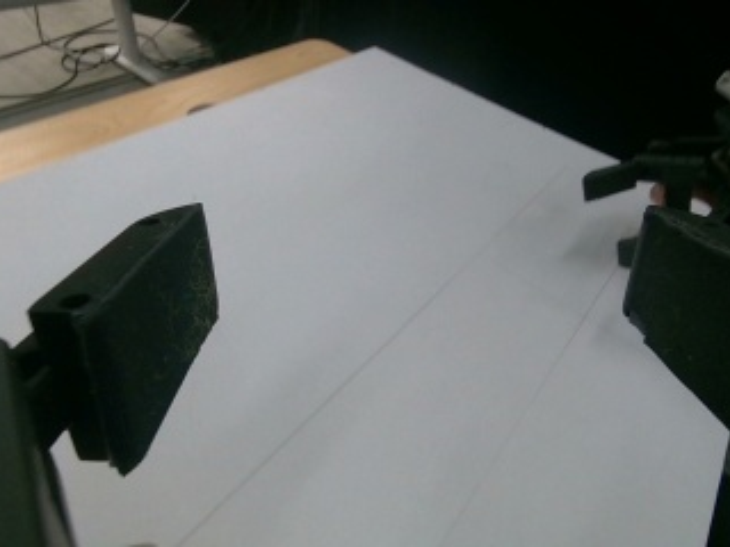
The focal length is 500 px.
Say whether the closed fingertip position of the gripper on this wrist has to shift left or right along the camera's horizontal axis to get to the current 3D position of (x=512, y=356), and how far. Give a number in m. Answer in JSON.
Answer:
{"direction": "right", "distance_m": 0.087}

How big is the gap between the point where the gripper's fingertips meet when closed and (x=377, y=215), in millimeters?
302

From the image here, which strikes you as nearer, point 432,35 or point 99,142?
point 99,142

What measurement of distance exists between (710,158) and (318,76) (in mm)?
407

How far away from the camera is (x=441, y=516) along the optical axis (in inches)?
9.62

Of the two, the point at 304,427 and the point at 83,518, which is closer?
the point at 83,518

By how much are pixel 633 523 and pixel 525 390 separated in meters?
0.088

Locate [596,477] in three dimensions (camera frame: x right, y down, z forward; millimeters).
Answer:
(129, 114, 268)

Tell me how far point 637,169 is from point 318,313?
0.265 meters

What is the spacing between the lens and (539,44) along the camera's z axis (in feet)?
3.636

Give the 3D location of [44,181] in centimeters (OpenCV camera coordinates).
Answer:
(-24.3, -7.0, 38.7)

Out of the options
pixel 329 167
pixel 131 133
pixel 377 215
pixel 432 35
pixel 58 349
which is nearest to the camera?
pixel 58 349

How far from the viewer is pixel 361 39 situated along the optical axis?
151.3 centimetres

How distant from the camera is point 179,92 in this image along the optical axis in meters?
0.549

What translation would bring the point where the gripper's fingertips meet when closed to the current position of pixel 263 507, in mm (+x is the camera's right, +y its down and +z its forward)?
(-58, 116, 130)

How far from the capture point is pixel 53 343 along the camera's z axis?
6.6 centimetres

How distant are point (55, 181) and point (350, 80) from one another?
0.326 metres

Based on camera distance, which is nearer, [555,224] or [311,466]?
[311,466]

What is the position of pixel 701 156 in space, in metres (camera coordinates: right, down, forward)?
(0.249, -0.087, 0.352)

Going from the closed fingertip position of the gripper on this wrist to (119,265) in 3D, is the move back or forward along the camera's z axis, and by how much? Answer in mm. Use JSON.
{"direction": "back", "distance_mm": 32}

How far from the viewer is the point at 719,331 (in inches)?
2.91

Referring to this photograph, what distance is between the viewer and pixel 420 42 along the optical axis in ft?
4.486

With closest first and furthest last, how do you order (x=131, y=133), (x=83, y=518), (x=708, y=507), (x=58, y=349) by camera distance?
(x=58, y=349) → (x=83, y=518) → (x=708, y=507) → (x=131, y=133)

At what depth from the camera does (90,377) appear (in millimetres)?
67

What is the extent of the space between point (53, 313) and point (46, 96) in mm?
2057

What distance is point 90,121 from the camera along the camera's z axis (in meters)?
0.488

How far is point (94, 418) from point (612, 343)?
34.5 centimetres
